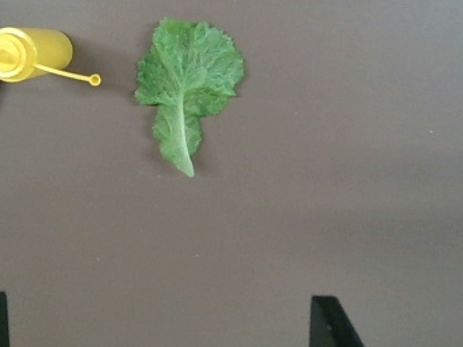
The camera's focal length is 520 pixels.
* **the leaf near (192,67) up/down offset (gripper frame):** 7 cm up
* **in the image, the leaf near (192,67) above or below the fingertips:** above
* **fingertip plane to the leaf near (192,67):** 42 cm
